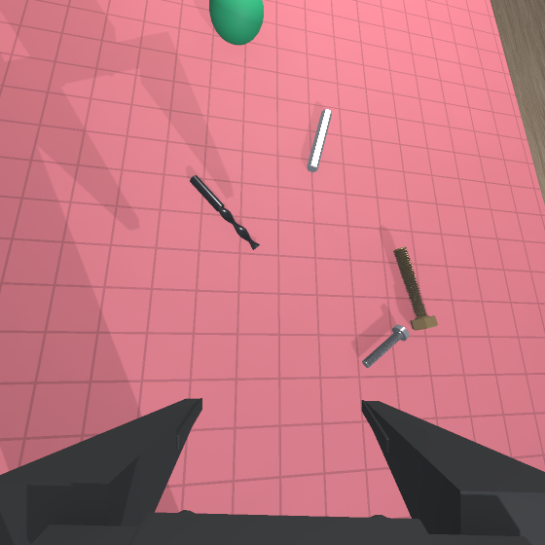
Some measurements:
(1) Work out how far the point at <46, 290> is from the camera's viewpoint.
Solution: Somewhere near 17.7 centimeters.
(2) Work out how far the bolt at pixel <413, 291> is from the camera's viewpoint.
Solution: Somewhere near 21.5 centimeters.
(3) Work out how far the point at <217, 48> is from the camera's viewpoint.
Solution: Somewhere near 25.0 centimeters.
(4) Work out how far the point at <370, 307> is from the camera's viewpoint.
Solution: Somewhere near 21.7 centimeters.
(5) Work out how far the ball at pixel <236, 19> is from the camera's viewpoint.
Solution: Somewhere near 22.4 centimeters.
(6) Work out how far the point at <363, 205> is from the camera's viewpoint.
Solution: Somewhere near 23.8 centimeters.
